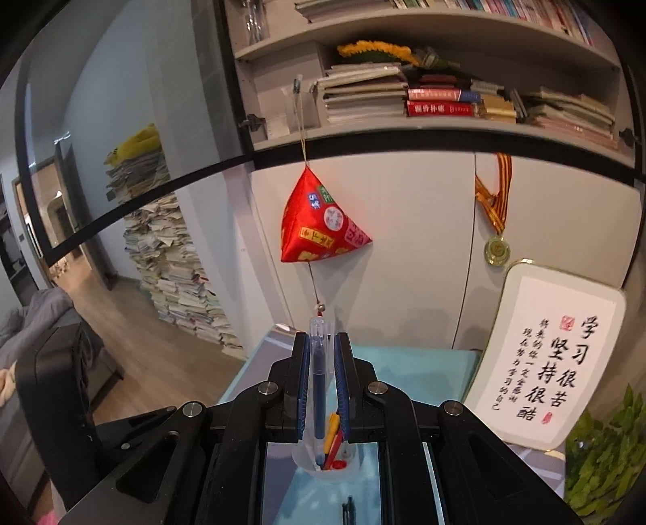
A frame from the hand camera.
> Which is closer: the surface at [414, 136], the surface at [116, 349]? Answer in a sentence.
Comparing the surface at [414, 136] and the surface at [116, 349], the smaller distance from the camera belongs to the surface at [414, 136].
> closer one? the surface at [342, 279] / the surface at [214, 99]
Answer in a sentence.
Between the surface at [214, 99] and the surface at [342, 279], the nearer to the camera turns out to be the surface at [214, 99].
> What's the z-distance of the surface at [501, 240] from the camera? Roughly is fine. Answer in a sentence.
The estimated depth of the surface at [501, 240] from the camera is 41 cm.
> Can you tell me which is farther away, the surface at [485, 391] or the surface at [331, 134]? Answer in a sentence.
Out of the surface at [485, 391] and the surface at [331, 134], the one further from the camera is the surface at [331, 134].
